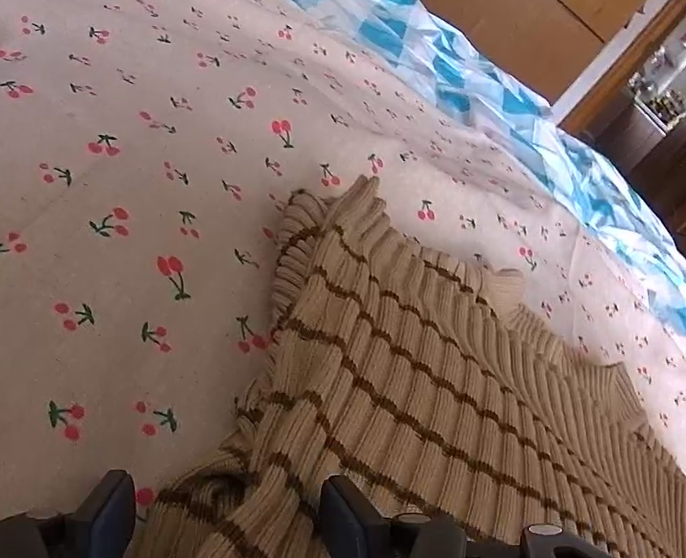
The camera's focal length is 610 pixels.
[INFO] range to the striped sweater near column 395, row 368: 223 mm
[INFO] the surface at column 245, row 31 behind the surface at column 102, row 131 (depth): 204 mm
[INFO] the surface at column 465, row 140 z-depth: 571 mm
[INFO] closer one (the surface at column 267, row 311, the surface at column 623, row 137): the surface at column 267, row 311
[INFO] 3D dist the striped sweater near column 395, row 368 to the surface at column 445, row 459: 38 mm
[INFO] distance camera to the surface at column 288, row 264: 238 mm
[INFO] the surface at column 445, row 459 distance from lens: 211 mm
